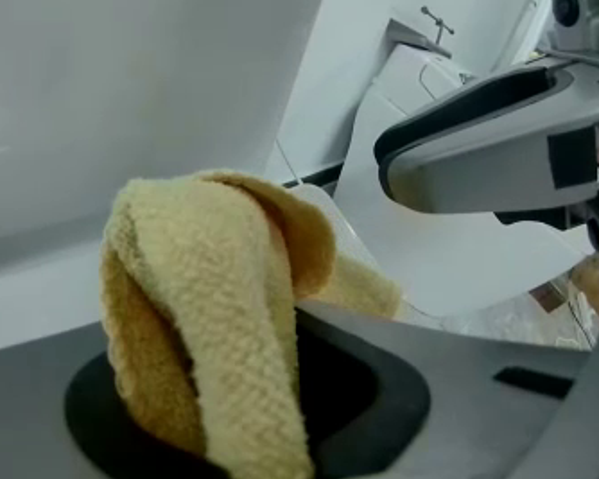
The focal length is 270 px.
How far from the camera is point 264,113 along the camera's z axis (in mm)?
167

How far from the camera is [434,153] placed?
0.294 ft

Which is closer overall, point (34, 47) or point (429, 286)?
point (34, 47)

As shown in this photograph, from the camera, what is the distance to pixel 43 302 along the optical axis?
85mm

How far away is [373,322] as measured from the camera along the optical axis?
92 millimetres

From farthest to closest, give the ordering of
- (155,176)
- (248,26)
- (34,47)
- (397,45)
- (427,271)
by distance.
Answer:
(427,271) > (397,45) > (155,176) > (248,26) > (34,47)

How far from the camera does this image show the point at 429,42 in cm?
52.7

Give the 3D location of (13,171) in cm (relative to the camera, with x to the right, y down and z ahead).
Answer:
(-12.8, -2.3, 7.9)

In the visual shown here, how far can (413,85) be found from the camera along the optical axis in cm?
51.7

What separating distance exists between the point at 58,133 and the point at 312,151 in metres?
0.678

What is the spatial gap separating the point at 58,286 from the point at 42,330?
0.80 inches

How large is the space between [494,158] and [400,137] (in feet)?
0.191

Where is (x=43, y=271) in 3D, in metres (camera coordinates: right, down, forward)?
(-0.107, 0.021, 0.088)

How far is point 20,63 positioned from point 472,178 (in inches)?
6.62

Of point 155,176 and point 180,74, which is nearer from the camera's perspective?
point 180,74

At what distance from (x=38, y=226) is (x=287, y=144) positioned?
564 millimetres

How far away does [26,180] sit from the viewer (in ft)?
0.284

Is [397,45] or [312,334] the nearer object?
[312,334]

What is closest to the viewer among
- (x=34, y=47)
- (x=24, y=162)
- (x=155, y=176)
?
(x=34, y=47)

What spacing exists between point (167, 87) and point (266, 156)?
4.42 inches

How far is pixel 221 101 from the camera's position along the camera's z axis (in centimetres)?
13.4

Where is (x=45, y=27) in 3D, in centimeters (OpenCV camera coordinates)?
(-8.7, -6.9, 4.8)

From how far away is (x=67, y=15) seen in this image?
0.050 meters
